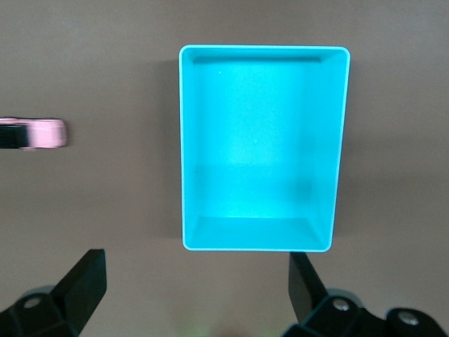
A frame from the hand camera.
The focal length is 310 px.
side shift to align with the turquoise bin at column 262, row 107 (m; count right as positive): 0.086
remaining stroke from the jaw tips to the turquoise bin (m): 0.380
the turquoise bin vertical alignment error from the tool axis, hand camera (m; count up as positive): 0.080
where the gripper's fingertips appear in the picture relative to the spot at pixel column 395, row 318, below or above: above
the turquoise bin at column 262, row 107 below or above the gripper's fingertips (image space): above
